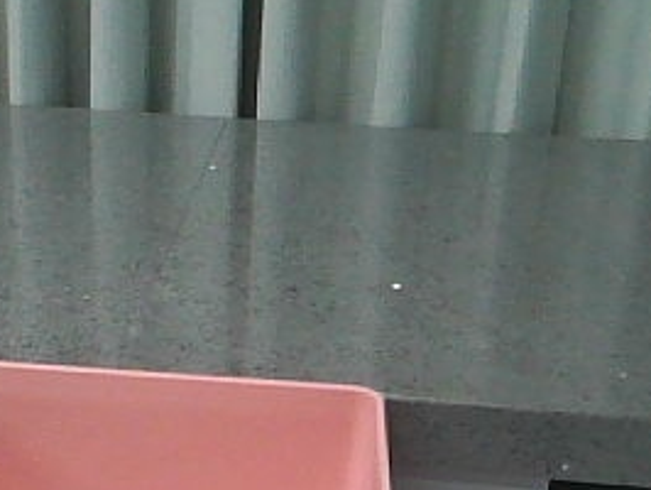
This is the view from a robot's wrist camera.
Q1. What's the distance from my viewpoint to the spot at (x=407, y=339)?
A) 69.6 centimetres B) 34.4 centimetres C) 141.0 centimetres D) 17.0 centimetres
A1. A)

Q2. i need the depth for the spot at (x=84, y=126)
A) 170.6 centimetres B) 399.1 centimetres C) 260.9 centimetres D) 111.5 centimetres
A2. D)

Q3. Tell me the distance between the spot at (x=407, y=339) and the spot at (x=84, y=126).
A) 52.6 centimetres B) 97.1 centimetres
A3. A)

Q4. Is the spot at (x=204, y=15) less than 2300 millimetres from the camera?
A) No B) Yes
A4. B)

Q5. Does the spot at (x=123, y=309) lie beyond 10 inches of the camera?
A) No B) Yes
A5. B)

